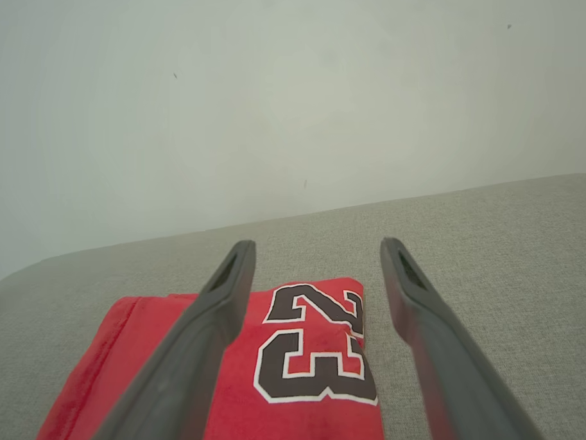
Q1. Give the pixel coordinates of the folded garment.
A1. (x=277, y=363)

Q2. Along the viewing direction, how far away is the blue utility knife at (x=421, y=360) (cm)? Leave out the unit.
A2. Not in this picture

